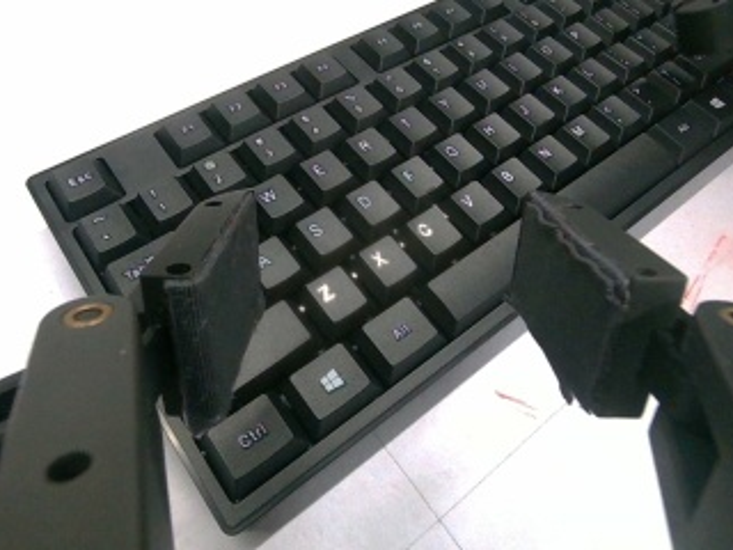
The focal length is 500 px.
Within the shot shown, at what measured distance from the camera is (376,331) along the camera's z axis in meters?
0.137

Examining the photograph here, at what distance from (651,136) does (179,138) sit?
17.2 centimetres

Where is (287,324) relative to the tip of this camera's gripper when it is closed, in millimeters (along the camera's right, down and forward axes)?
(-24, 18, 28)

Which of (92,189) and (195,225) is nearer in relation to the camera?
(195,225)

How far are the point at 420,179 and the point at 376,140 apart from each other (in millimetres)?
22

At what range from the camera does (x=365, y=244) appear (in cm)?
15.6

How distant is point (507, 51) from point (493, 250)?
0.098 m

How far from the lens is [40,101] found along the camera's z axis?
19.5cm

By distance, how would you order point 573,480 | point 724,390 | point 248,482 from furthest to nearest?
point 573,480
point 248,482
point 724,390

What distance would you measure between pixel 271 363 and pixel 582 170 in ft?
0.423

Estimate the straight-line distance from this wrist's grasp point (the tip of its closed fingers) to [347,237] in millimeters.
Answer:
44

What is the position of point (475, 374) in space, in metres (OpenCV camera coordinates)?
(0.033, 0.030, 0.153)

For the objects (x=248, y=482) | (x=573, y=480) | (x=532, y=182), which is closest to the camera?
(x=248, y=482)

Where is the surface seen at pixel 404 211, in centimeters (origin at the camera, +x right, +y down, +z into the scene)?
(1.2, -2.0, 15.9)

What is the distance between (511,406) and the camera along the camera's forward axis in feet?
0.488

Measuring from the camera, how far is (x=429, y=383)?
0.455ft

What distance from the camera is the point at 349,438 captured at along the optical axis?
4.98 inches

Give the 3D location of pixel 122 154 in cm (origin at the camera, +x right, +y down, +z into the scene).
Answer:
(-8.1, -4.0, 16.3)

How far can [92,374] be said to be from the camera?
0.061m

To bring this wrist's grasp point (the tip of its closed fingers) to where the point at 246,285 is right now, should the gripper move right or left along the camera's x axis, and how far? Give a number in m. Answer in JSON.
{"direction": "left", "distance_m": 0.026}

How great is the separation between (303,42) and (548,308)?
0.605 feet

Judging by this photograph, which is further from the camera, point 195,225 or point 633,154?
point 633,154

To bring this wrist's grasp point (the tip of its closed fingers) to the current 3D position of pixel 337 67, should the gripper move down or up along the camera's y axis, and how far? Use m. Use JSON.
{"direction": "up", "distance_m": 0.073}

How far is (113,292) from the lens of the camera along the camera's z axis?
0.140 m

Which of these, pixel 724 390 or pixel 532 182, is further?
pixel 532 182

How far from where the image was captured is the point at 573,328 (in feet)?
0.295
